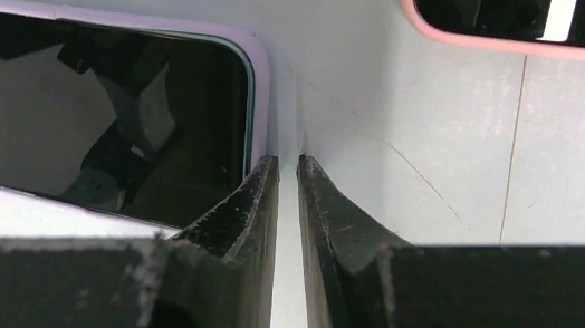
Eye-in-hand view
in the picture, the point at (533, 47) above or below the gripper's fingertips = above
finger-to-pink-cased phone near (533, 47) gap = 8.1 cm
